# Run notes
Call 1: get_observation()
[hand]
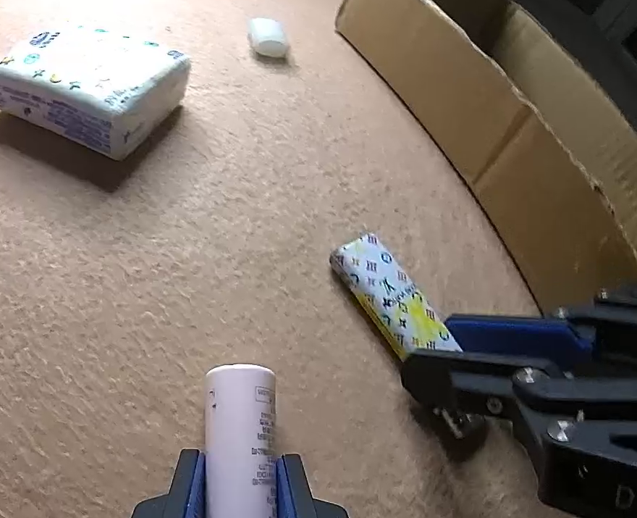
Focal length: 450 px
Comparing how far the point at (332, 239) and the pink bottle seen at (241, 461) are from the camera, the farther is the point at (332, 239).
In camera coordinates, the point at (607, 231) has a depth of 17.4 centimeters.
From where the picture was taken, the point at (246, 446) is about 10.8 centimeters away.
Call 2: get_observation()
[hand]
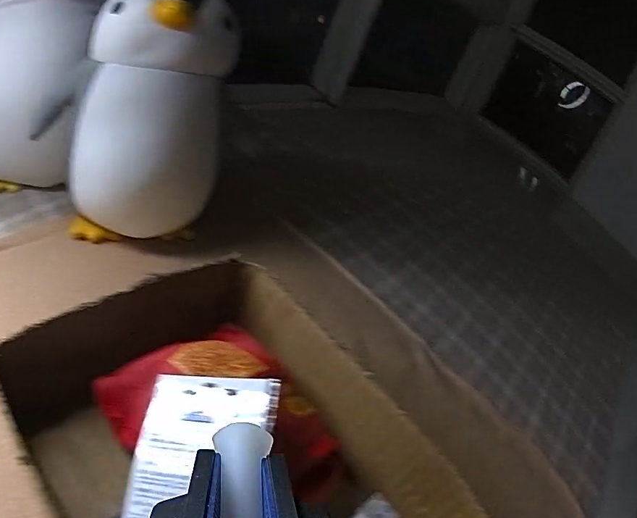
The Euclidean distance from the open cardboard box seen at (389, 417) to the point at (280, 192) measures 32.4 centimeters.
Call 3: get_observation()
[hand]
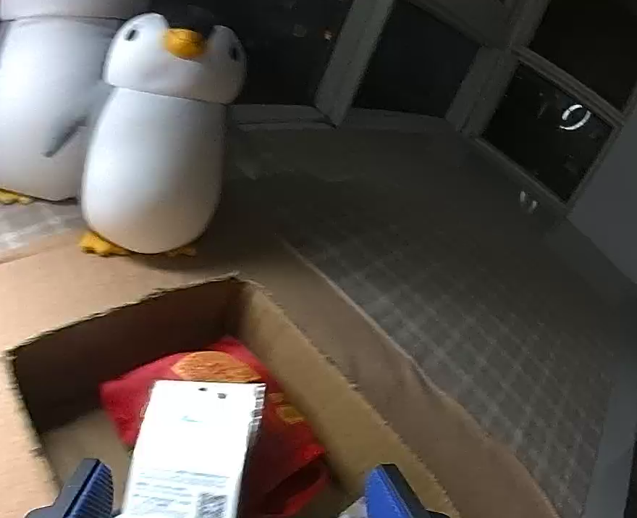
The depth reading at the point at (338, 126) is 92.0 centimeters.
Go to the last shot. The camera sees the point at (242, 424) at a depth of 20.3 centimeters.
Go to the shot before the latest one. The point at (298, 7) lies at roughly 71.0 centimeters from the camera.
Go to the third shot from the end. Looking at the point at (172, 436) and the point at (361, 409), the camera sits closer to the point at (172, 436).
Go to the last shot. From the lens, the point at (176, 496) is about 17.6 centimeters away.
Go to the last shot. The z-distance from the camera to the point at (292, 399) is 28.2 centimeters.
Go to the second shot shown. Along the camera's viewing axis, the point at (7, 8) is 27.2 centimeters out.
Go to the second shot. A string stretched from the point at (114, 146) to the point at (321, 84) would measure 65.0 centimeters.
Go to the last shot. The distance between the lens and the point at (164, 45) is 28.1 centimeters.
